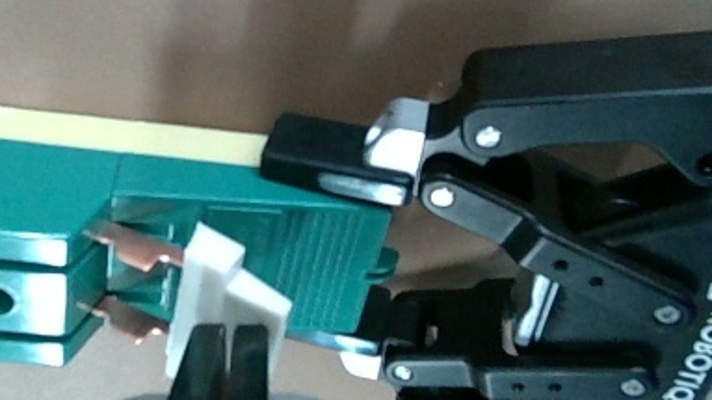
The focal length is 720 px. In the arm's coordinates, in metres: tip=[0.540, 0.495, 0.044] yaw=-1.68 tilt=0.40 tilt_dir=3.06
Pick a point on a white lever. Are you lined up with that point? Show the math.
White lever: at (227, 285)
Going straight down, the gripper lands at: (230, 231)
Gap right in the picture ≈ 0.001 m
Gap up in the picture ≈ 0.024 m (measured in the arm's xy plane; from this camera angle, the point appears below the landing spot)
Picture right, in the arm's axes = (cos(yaw), sin(yaw)) = (cos(-1.68), sin(-1.68)) = (-0.109, -0.994)
Picture up, in the arm's axes = (-sin(yaw), cos(yaw)) = (0.994, -0.109)
Move = gap right * picture right + gap up * picture up = 0.001 * (-0.109, -0.994) + 0.024 * (0.994, -0.109) = (0.024, -0.004) m
New position = tip + move = (0.540, 0.495) + (0.024, -0.004) = (0.564, 0.491) m
Length of the move = sqrt(0.024^2 + (-0.004)^2) = 0.024 m
Lined up (within 0.02 m)? 0.024 >= 0.02, so no
